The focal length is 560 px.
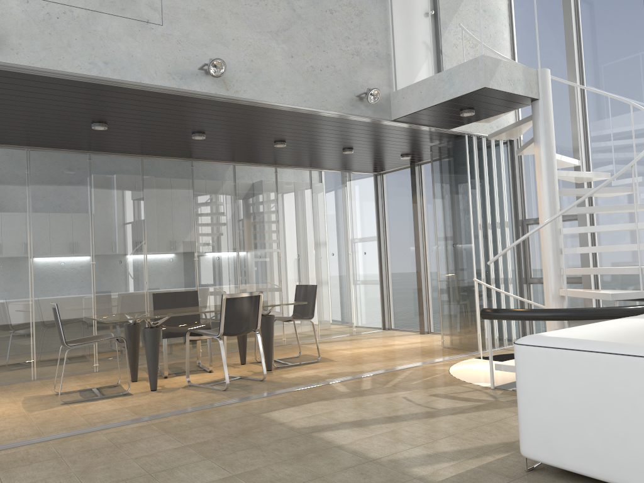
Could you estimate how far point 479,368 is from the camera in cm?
581

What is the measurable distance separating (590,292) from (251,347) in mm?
4731

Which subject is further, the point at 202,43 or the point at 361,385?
the point at 361,385

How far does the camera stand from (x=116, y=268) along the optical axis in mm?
6981

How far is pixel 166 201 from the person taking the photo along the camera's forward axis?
7.42 m

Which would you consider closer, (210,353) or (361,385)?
(361,385)

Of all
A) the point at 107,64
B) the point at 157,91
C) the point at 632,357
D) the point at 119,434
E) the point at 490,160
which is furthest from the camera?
the point at 490,160

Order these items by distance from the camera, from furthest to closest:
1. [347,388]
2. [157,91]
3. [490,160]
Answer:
1. [490,160]
2. [347,388]
3. [157,91]

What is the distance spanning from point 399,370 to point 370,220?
155 inches

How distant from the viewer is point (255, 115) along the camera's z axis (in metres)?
5.63

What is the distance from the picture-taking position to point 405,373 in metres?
5.74

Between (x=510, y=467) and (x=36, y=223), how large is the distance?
19.0ft

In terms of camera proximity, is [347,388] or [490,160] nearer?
[347,388]

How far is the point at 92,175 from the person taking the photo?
6869 millimetres

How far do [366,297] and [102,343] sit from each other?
167 inches

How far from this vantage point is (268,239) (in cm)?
827

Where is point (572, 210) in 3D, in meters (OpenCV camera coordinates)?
(2.50, -0.31, 5.57)

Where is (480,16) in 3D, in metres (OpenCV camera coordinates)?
(1.46, -2.08, 5.15)

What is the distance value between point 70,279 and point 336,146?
367cm

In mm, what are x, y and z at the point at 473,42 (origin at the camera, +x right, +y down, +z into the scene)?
(1909, -2502, 7010)

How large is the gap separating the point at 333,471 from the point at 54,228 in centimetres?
499

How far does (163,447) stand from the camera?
3.68 m

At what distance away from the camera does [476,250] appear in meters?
6.93
